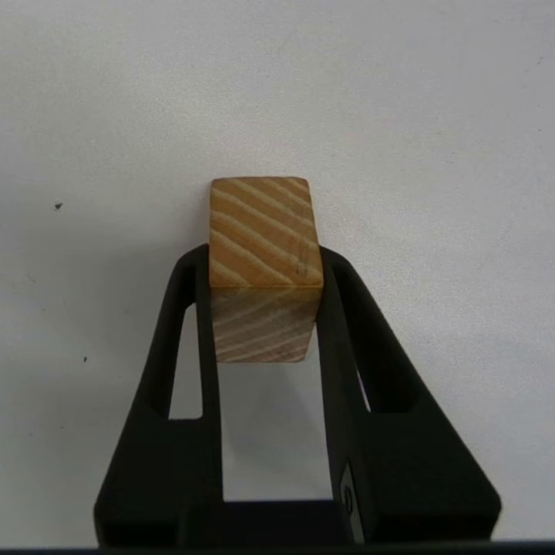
breadth of the triangular building block	2.5 cm
longest extent of the triangular building block	4.8 cm
